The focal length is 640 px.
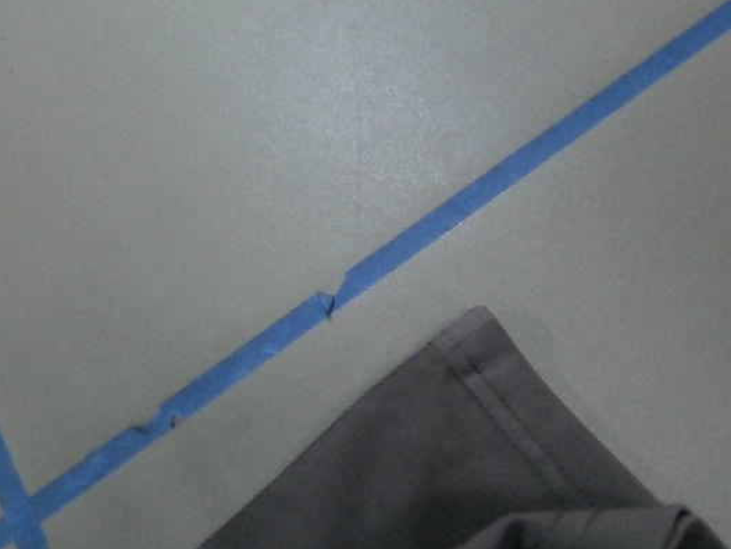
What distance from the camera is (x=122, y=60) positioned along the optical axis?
0.950 ft

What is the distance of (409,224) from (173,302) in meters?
0.091

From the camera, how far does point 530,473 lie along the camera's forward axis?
0.628 ft

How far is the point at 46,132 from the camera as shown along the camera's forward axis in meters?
0.281

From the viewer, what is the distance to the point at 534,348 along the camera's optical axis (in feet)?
0.678

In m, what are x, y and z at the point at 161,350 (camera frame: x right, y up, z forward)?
(-0.073, -0.027, 0.230)

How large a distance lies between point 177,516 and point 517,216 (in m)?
0.152

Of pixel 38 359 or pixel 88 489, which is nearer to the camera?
pixel 88 489

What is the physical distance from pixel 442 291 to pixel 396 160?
0.185ft

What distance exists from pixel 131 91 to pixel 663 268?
0.225 metres

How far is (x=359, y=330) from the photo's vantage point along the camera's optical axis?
0.722ft

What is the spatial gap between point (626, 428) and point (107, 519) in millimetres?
168

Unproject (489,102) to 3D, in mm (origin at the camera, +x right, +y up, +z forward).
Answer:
(48, 66, 247)

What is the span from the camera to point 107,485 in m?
0.214

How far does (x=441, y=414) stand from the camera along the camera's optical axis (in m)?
0.203

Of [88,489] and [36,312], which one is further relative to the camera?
[36,312]

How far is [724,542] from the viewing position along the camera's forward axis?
0.176 metres

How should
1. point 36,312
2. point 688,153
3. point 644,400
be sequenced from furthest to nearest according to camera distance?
point 36,312 > point 688,153 > point 644,400

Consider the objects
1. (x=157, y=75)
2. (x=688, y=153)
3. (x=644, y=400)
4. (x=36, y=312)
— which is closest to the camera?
(x=644, y=400)

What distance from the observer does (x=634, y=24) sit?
24.9cm

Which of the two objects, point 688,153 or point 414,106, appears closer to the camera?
point 688,153

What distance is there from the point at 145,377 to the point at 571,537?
14.9cm

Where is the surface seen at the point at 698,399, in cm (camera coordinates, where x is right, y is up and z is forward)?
(10.1, -3.8, 19.3)
